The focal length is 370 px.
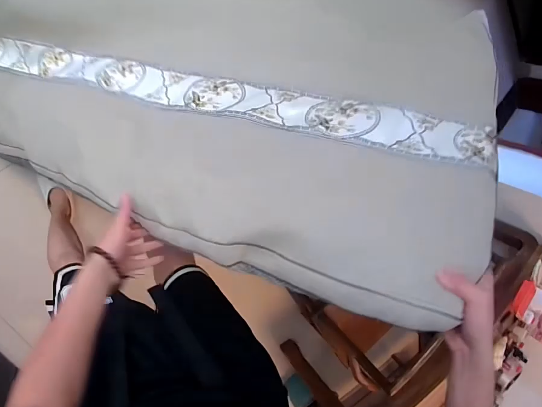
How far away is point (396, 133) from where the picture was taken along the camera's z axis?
56.0 centimetres

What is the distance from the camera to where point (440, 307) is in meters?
0.378

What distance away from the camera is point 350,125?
0.582 metres

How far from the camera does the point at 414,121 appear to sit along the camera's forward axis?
0.570 meters

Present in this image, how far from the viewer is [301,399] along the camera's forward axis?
6.080 ft

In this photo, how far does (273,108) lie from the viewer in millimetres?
639

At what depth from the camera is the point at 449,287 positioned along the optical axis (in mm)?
384

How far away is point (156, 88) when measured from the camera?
2.423 ft

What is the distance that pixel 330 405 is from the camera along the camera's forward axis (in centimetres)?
177.9
